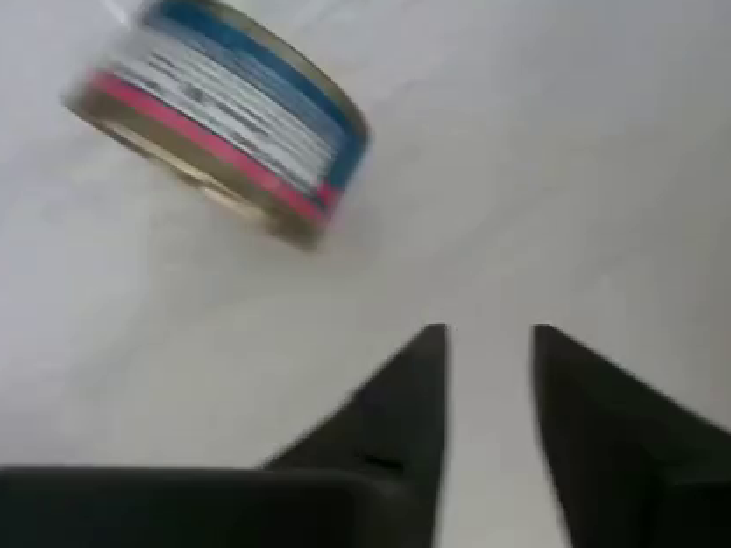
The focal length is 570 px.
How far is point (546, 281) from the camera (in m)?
0.281
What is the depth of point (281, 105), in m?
0.155
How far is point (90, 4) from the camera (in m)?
0.206
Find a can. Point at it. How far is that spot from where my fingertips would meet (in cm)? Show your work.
Where the fingertips would meet: pixel (487, 358), depth ≈ 11.0 cm
Can: pixel (202, 93), depth ≈ 14.8 cm
Forward = object depth - fingertip depth = 14.8 - 11.0 = 3.8 cm
Right of the fingertips ≈ -7.1 cm
Down from the fingertips ≈ -6.3 cm
Total distance = √(forward² + right² + down²) = √(3.8² + (-7.1)² + (-6.3)²) = 10.2 cm
